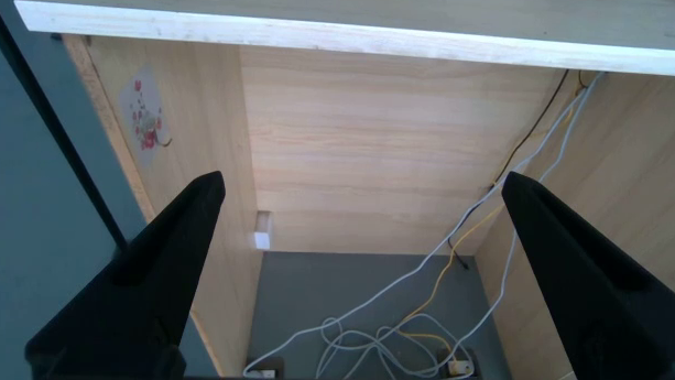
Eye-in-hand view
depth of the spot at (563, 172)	88.6 cm
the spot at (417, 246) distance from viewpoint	126.3 cm
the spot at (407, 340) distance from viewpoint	109.7 cm
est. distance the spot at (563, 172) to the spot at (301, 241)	78.0 cm
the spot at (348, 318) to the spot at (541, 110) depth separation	23.9 cm
